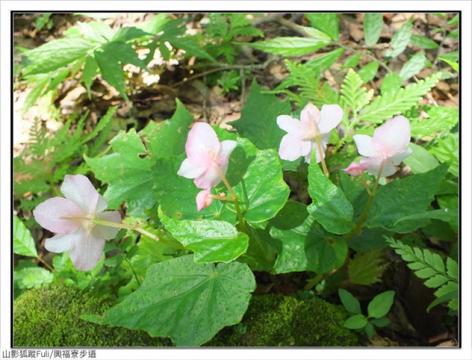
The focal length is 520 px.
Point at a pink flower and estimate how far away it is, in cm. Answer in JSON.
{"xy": [78, 222], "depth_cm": 21.3}
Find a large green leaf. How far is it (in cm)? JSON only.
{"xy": [186, 301], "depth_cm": 23.0}
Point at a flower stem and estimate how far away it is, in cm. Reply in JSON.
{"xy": [139, 231], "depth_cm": 21.9}
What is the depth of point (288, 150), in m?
0.236
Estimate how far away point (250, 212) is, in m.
0.232
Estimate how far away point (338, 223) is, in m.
0.230
